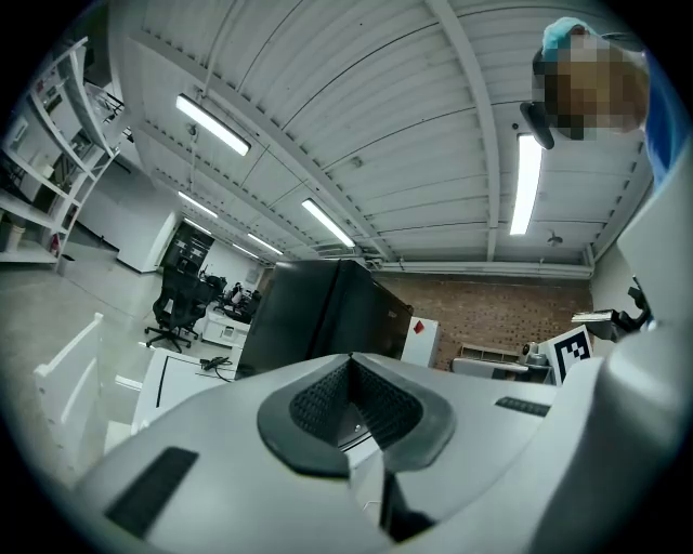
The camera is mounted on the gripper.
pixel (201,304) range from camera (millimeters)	1842
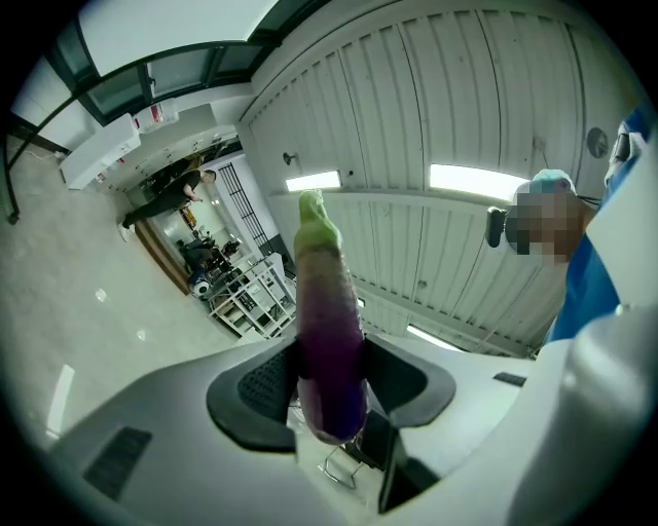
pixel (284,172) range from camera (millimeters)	2909
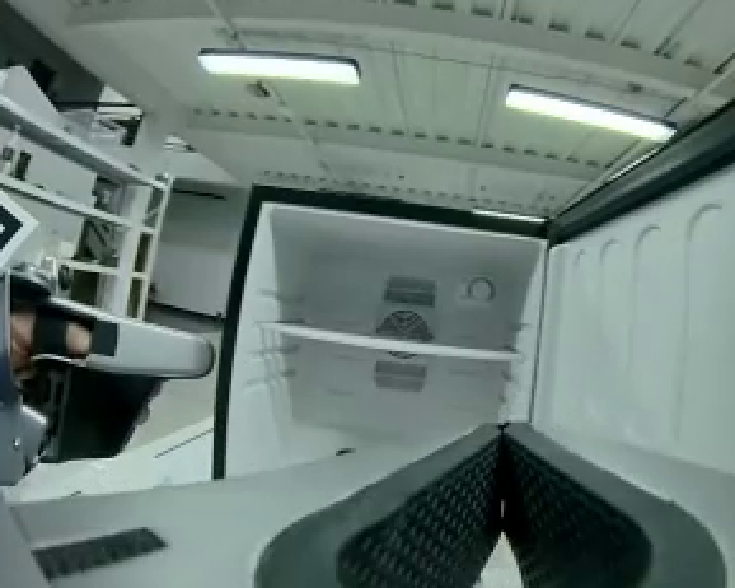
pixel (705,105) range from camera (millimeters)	1886
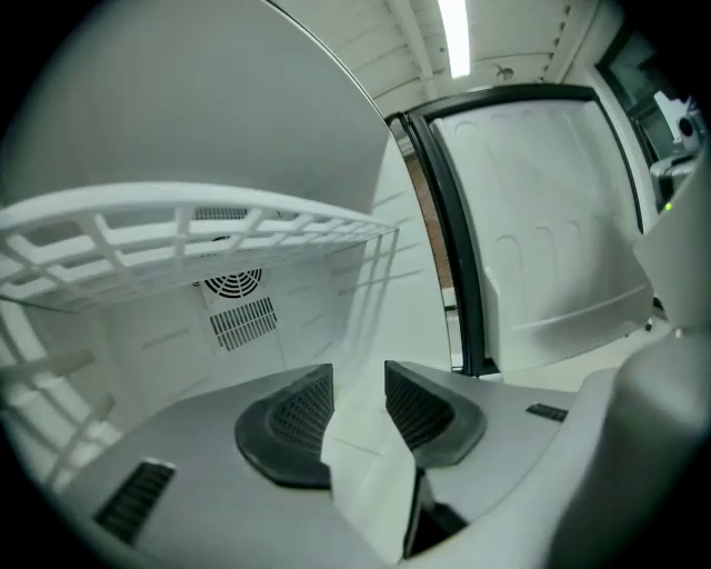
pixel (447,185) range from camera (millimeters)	204
